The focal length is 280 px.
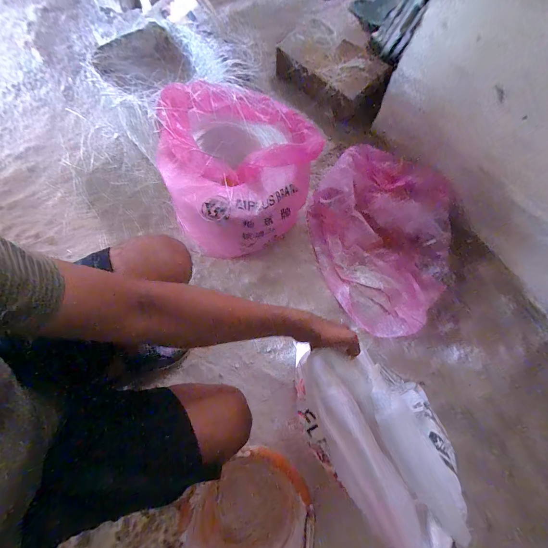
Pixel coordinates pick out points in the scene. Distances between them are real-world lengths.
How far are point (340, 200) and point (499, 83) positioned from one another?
1.386 ft

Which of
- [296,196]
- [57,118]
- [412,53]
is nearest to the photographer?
[296,196]

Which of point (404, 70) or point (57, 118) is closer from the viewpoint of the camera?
point (404, 70)

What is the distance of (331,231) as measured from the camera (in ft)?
2.837

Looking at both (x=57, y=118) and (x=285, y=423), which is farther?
(x=57, y=118)

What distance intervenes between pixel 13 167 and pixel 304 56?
103.9 cm

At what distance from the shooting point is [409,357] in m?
0.820

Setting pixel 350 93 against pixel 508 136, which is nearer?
pixel 508 136

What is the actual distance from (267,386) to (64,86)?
48.48 inches

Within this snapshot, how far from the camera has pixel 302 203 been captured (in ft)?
2.151

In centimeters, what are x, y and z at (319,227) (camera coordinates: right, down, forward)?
(14.4, -14.6, 86.3)

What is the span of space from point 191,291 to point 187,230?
465mm

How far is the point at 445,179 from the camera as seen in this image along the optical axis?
2.584 ft

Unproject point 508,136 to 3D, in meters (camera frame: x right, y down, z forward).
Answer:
(0.544, -0.319, 0.637)

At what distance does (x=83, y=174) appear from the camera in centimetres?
91.1

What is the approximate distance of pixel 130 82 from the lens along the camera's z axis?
0.666 metres

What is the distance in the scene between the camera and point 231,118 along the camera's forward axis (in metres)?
0.614

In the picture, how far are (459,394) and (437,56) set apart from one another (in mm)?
917

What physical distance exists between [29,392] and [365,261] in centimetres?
80.9

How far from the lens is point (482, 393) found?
2.625ft

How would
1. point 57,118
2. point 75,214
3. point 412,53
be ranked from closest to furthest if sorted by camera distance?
point 412,53 < point 75,214 < point 57,118

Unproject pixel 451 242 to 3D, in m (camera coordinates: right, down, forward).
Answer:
(0.523, -0.091, 0.810)

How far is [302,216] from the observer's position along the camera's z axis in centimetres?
85.9
